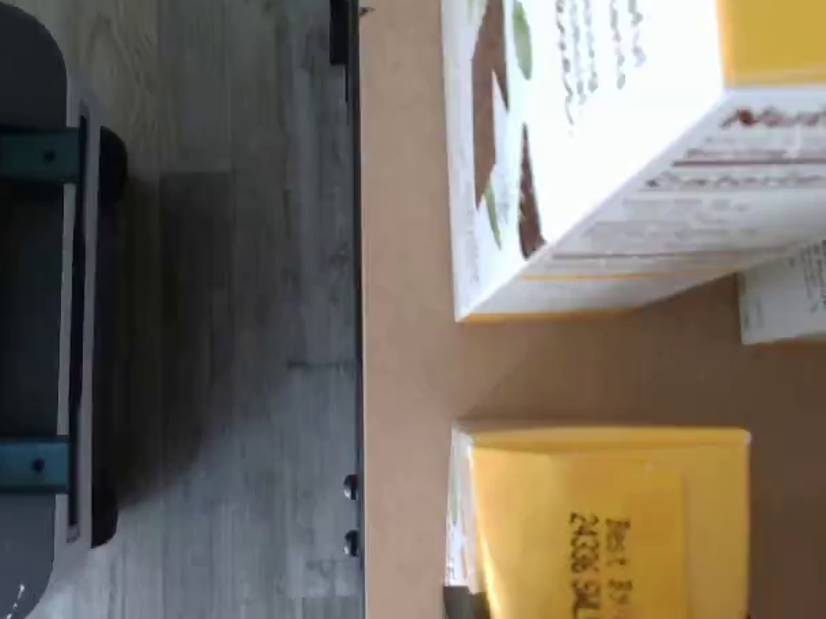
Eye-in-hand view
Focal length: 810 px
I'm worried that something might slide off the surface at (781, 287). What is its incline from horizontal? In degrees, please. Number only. 89
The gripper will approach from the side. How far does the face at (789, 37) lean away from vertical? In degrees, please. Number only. 85
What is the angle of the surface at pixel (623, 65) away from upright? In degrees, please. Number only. 2
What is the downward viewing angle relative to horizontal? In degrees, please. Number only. 83
